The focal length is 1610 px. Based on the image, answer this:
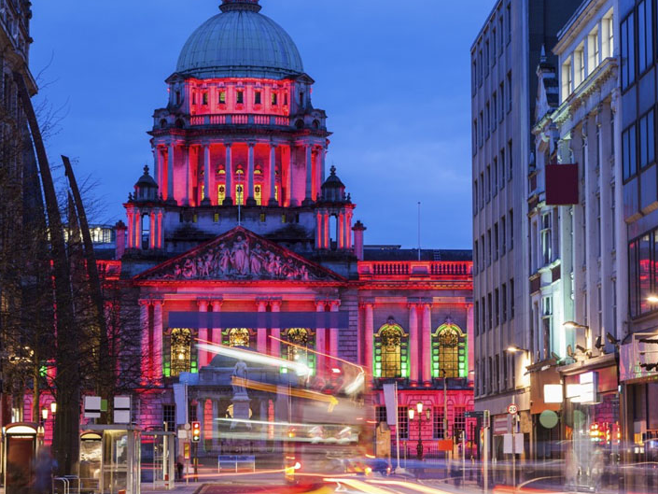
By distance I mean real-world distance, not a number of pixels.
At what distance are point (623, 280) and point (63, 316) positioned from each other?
67.1ft

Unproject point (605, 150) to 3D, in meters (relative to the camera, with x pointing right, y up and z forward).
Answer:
(10.60, 3.69, 62.09)

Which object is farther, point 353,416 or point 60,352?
point 353,416

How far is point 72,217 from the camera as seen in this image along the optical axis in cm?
6546

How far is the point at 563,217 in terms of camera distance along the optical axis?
70484mm

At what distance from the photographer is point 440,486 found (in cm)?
5564

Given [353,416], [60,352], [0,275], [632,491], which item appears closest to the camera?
[632,491]

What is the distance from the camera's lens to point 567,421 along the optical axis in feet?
233

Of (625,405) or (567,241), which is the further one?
(567,241)

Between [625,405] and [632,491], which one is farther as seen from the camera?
[625,405]

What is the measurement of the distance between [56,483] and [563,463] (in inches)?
811

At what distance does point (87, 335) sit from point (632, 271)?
19757mm

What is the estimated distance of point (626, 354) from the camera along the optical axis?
5538 cm

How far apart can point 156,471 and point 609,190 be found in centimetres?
2383

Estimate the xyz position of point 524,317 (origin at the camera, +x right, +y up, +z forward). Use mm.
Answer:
(9595, -3443, 79594)

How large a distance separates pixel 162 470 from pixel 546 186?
22.7 m

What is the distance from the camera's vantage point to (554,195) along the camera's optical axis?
66.1 meters

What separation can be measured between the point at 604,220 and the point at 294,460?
15236mm

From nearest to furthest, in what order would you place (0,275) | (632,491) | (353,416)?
(632,491) → (0,275) → (353,416)

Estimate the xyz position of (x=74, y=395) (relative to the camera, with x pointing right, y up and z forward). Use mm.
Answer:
(-8995, -5240, 56788)

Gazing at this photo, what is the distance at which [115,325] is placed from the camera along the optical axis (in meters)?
75.3

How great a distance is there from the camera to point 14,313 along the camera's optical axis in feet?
145

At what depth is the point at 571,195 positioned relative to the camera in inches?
2602
